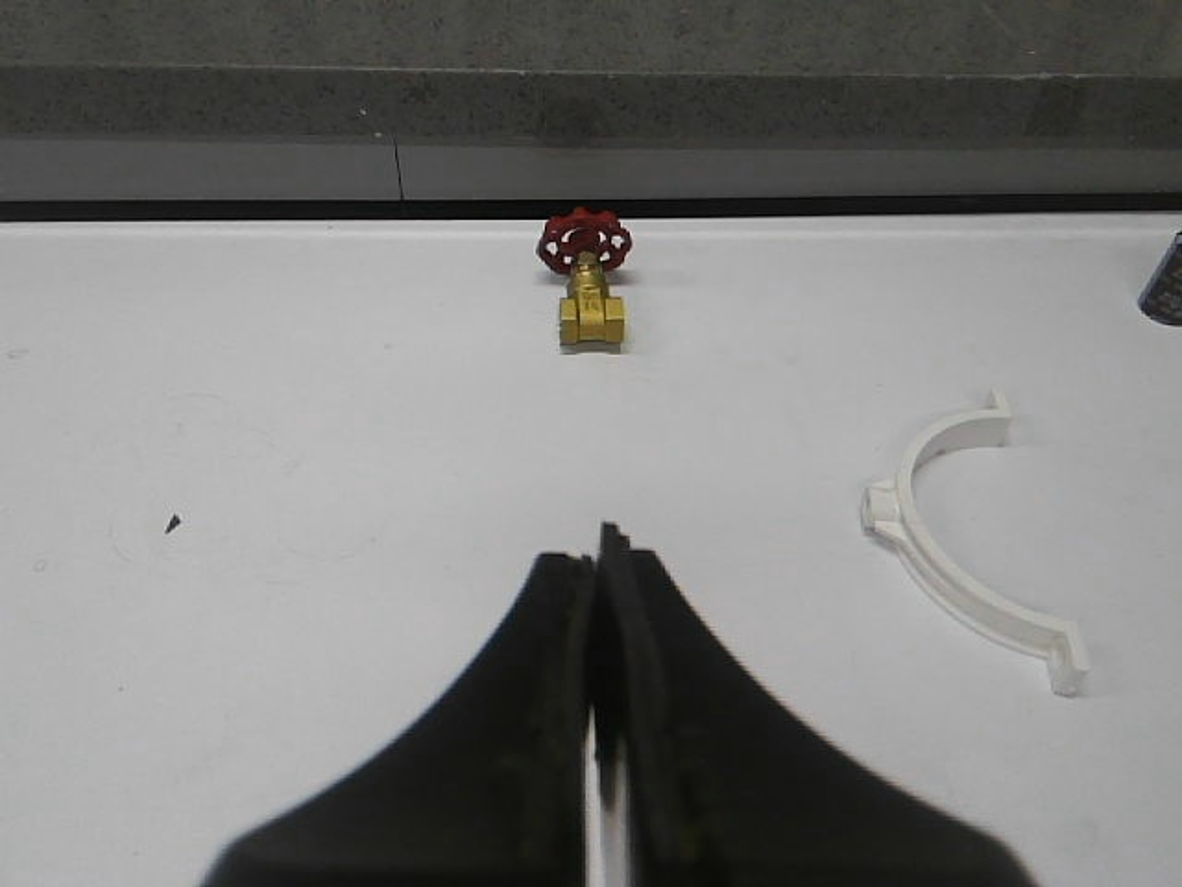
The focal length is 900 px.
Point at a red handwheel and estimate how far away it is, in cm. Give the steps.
Pixel: (580, 231)
Edge pixels: (539, 243), (631, 235)
Size in pixels = sqrt((631 - 539)^2 + (243 - 235)^2) = 92 px
Real size ≈ 5.1 cm
Distance from the camera = focal length * real size / size in pixels = 900 * 5.1 / 92 = 49.9 cm
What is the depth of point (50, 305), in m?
0.487
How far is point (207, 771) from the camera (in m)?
0.316
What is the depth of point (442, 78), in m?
0.492
